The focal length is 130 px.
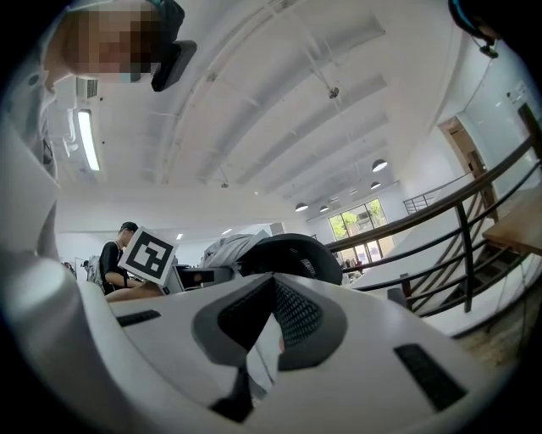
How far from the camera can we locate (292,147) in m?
3.405

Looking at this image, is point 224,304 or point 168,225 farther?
point 168,225

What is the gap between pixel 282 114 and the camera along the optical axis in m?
2.378

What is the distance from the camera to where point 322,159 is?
12.874 feet

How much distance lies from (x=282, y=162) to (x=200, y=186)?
2.766 m

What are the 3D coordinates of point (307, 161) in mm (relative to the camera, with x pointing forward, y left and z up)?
(4004, -1195, 1744)

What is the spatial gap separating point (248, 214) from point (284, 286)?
4877 millimetres

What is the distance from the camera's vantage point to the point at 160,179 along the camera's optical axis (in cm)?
275.9

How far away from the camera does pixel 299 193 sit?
18.727ft

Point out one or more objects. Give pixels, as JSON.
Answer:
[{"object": "grey garment", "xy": [225, 250]}]

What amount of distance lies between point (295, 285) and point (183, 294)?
0.076 m

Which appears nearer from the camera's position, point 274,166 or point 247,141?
point 247,141

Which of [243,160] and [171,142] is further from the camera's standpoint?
[243,160]

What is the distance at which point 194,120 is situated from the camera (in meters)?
1.870

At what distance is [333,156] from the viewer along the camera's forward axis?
383.8 cm

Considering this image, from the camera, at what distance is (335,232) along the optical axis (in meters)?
6.125

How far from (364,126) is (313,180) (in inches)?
106.02

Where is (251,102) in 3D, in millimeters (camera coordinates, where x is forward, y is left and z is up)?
(1947, 374, 2080)
